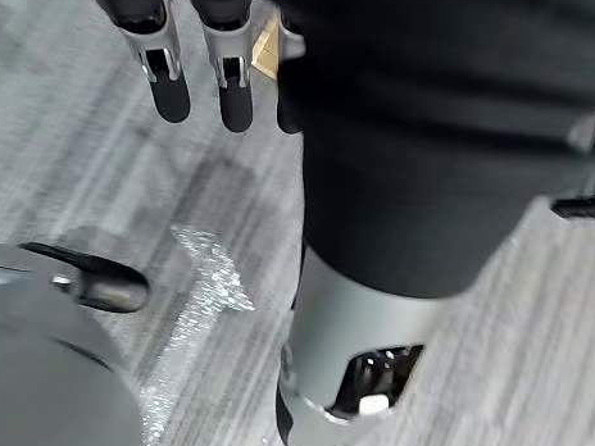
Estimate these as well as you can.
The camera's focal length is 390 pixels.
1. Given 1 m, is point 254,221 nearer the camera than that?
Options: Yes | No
Yes
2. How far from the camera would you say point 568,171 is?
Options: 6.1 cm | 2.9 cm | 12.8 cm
6.1 cm
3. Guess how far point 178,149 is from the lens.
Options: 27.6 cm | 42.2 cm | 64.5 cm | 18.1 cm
64.5 cm
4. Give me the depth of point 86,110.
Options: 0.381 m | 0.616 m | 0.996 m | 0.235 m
0.616 m
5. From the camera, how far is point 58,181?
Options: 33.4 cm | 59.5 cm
59.5 cm
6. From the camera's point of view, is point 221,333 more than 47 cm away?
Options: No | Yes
Yes
